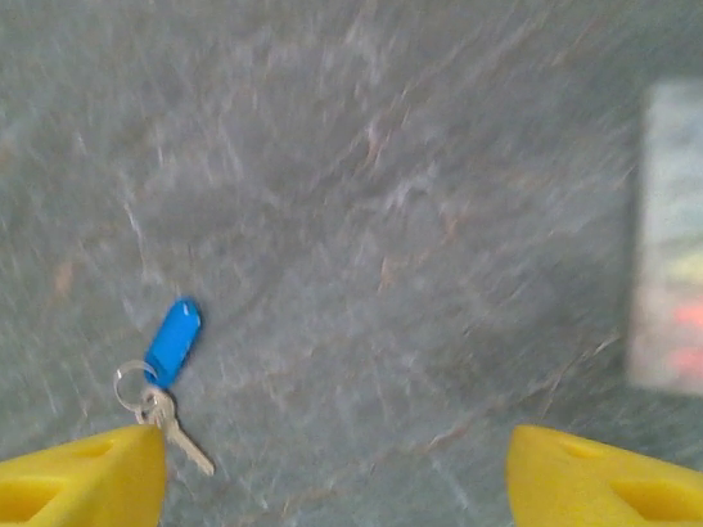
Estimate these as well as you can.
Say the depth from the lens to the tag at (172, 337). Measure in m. 0.243
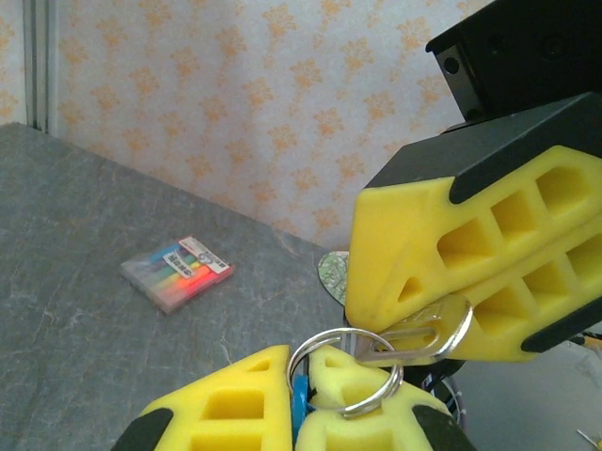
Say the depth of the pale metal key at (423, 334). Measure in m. 0.082
